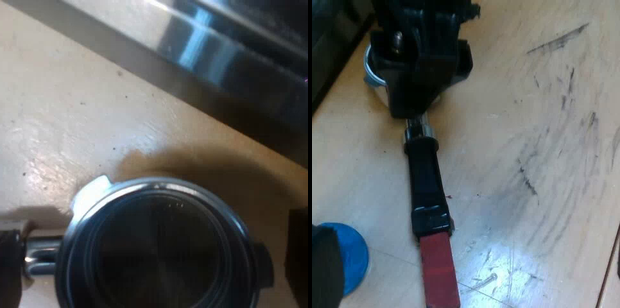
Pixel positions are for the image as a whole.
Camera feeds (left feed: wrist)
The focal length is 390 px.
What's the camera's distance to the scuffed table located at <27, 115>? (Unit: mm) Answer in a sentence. The camera sees the scuffed table located at <27, 115> at a depth of 153 millimeters.
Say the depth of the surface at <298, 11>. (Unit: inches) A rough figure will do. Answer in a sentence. The camera is separated from the surface at <298, 11> by 3 inches.
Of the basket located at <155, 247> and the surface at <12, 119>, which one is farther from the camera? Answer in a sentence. Depth comparison of the surface at <12, 119> and the basket located at <155, 247>: the farther is the surface at <12, 119>.
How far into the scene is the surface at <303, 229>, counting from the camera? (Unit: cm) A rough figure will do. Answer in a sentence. The camera is separated from the surface at <303, 229> by 10 centimeters.
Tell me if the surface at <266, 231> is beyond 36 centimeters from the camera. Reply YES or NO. NO.
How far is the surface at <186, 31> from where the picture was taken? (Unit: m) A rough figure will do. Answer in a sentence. Looking through the camera, the surface at <186, 31> is about 0.09 meters away.
